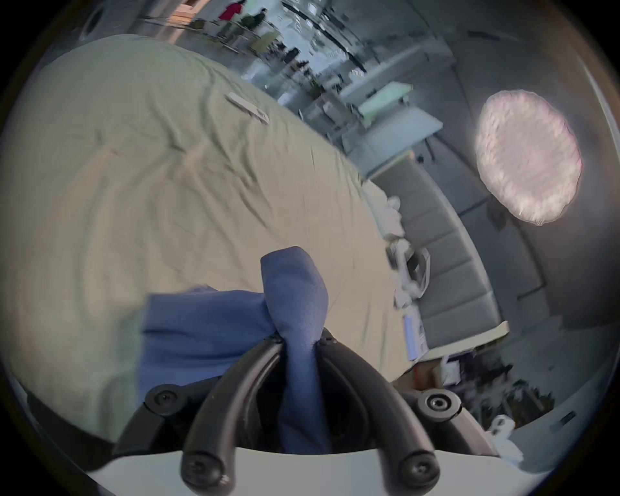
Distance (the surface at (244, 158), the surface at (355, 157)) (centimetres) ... 340.1
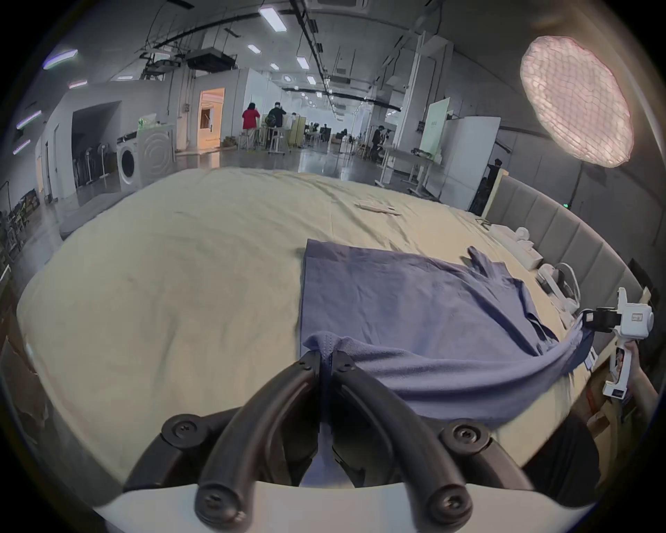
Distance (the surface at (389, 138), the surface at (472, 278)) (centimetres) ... 707.3
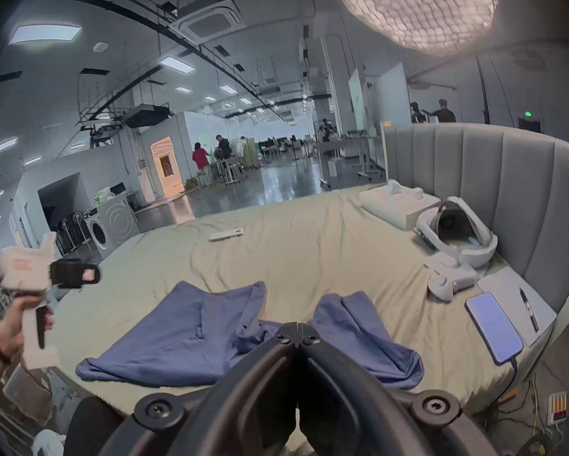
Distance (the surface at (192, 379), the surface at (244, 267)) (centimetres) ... 37.1
